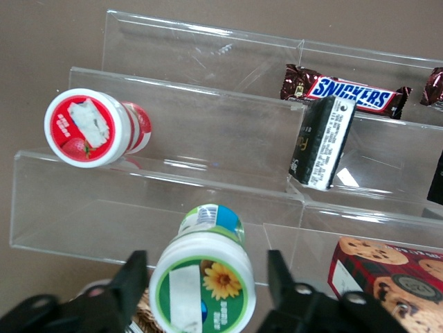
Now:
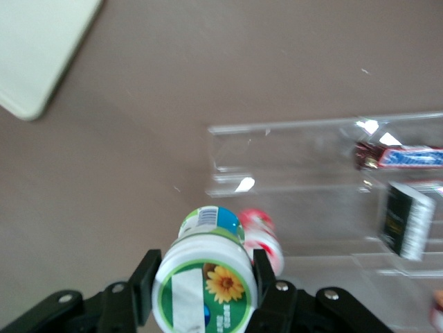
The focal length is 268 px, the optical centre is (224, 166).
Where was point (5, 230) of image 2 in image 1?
out of view
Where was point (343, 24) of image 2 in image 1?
out of view
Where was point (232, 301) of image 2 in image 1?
moved
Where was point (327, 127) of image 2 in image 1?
[258, 50]
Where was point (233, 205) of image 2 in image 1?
hidden
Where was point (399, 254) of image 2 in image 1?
[303, 181]
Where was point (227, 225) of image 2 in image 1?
moved
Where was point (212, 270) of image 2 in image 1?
moved
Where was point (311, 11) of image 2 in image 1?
out of view
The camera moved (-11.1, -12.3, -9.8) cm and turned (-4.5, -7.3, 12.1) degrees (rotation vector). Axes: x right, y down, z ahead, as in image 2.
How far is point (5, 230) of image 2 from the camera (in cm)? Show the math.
In image 1: out of view, so can't triangulate
Estimated depth: about 51.0 cm
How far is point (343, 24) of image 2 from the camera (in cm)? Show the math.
In image 1: out of view, so can't triangulate
Estimated depth: about 38.5 cm
